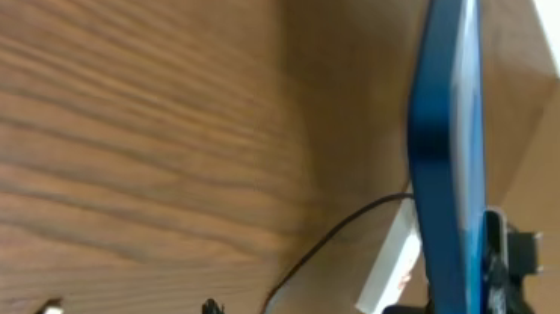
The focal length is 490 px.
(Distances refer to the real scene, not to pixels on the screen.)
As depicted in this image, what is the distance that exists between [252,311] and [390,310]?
172 millimetres

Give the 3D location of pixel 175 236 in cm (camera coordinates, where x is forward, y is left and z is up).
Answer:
(29.1, 5.8, -4.6)

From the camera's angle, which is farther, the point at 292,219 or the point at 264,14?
the point at 292,219

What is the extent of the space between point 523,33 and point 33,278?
59.3 centimetres

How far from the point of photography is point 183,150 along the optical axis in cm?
27.1

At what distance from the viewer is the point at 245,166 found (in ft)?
1.017

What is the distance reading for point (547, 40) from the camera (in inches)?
26.98

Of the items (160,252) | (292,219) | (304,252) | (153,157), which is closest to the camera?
(153,157)

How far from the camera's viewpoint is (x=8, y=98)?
0.200 metres

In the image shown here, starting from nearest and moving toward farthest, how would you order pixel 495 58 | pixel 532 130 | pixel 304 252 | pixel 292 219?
pixel 292 219 < pixel 304 252 < pixel 495 58 < pixel 532 130

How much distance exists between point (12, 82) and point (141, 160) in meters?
0.070

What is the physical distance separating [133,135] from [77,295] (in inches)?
3.36

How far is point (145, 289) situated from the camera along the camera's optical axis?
28.9 centimetres

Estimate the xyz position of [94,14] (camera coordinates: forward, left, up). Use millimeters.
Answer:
(211, 73, 57)

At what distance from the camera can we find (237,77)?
0.278 metres

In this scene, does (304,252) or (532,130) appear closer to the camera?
(304,252)

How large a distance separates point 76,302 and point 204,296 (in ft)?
0.297

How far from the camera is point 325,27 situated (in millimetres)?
315

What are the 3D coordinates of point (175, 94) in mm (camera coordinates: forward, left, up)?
(254, 50, 31)

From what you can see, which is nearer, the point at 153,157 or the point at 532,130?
the point at 153,157

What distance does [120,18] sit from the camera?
21.9 centimetres

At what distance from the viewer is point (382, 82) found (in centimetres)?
39.1

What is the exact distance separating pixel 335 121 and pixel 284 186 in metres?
0.063
